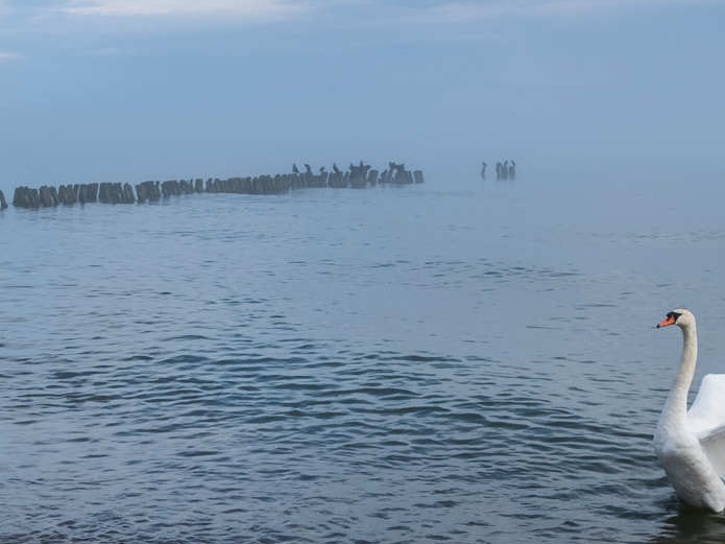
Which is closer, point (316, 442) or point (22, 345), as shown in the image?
point (316, 442)

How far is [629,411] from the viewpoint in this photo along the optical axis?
14872mm

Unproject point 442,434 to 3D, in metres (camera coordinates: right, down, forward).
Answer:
(1.00, 2.06, 13.63)

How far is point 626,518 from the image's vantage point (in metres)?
10.6

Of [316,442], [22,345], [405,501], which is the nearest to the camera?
[405,501]

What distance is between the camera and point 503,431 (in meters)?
13.8

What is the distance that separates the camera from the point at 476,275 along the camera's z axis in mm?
31387

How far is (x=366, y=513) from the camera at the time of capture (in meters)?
10.7

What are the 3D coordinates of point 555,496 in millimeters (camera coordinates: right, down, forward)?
(1994, 2337, 11229)

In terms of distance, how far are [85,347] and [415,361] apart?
6028mm

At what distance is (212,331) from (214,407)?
6298mm

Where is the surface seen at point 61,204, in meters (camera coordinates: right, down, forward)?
(-16.45, -3.64, 58.72)

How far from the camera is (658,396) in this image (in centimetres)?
1585

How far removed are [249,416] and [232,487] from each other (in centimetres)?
315

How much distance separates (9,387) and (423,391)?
6165mm

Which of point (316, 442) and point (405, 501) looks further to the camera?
point (316, 442)

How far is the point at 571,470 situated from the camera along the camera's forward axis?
1217cm

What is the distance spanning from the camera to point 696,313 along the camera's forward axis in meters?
25.1

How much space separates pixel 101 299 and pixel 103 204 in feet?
116

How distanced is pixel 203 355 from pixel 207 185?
183 feet

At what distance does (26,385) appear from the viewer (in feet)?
53.1

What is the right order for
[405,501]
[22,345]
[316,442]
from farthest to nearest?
[22,345], [316,442], [405,501]
